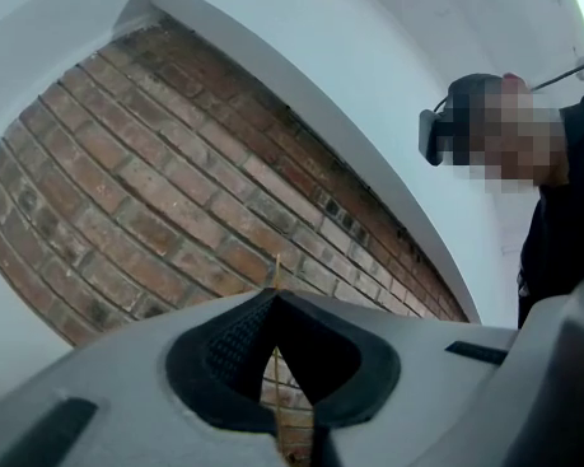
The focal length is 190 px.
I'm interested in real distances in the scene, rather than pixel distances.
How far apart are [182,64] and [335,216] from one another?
1.811 feet

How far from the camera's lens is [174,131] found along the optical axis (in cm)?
30.5

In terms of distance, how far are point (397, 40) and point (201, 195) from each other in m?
1.369

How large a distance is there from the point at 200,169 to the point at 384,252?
58.9cm

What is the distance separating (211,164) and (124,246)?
0.734 feet

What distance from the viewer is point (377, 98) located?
0.428 m

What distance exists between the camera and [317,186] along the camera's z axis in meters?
0.482

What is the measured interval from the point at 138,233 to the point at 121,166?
129 mm

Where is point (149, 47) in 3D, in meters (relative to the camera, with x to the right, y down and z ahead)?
(-0.341, -0.435, 0.252)

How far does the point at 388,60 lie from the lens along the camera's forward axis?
54.3cm

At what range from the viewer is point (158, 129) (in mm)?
287

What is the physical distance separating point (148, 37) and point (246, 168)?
450 mm

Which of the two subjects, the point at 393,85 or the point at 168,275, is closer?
the point at 168,275

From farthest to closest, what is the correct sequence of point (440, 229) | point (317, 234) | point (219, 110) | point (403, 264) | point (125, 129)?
point (403, 264) > point (440, 229) > point (317, 234) > point (219, 110) > point (125, 129)

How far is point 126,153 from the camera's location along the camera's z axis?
257 millimetres

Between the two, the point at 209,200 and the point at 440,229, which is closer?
the point at 209,200

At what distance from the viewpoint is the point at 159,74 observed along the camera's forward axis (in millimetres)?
276

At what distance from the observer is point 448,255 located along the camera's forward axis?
60.4 centimetres

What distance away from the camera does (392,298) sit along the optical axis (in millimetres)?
629

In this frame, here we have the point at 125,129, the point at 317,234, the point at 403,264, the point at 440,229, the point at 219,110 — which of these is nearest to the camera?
the point at 125,129

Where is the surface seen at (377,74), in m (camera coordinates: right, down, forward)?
(0.287, -0.488, 0.459)

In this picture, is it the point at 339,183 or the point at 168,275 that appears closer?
the point at 168,275

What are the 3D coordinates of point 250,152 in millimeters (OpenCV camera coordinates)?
(-92, -179, 390)
